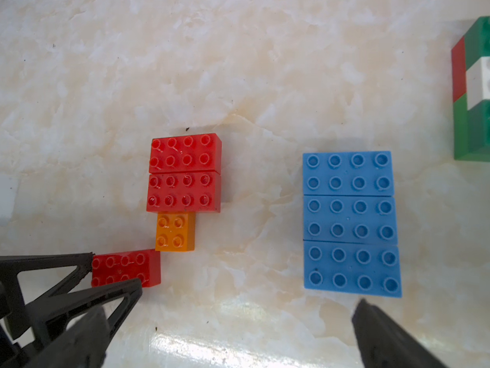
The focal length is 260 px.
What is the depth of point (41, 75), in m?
0.362
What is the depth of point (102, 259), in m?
0.251
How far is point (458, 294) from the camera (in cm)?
20.0
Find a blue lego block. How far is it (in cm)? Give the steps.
Location: (356, 173)
Endpoints: (303, 173), (392, 173)
Size in the image = 392 - 303 = 89 px
Real size ≈ 6.5 cm
Depth = focal length * real size / size in the image = 260 * 6.5 / 89 = 19.0 cm
